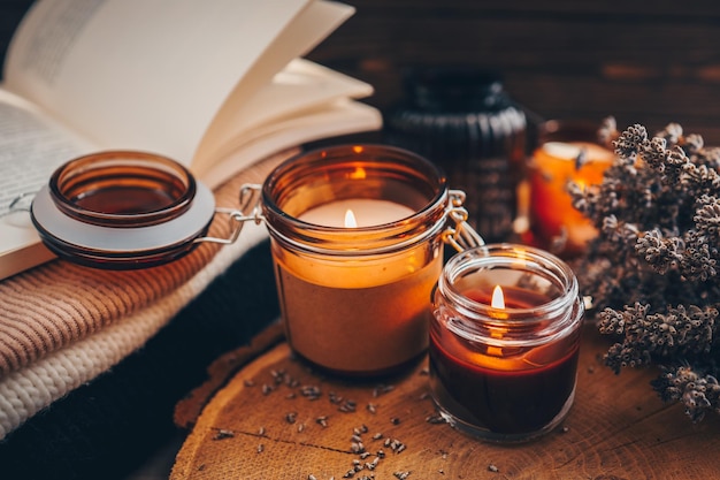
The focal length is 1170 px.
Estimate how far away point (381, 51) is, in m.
0.774
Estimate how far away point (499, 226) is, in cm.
68.9
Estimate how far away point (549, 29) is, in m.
0.750
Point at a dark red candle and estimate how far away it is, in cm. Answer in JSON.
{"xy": [505, 348], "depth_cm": 51.5}
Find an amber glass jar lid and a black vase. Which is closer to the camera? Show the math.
Amber glass jar lid: pixel (121, 211), depth ≈ 58.4 cm
Black vase: pixel (466, 141), depth ≈ 65.6 cm
Compare the depths: 58.4 < 65.6
Closer to the camera: amber glass jar lid
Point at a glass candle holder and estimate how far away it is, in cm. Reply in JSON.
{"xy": [360, 256], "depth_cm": 52.7}
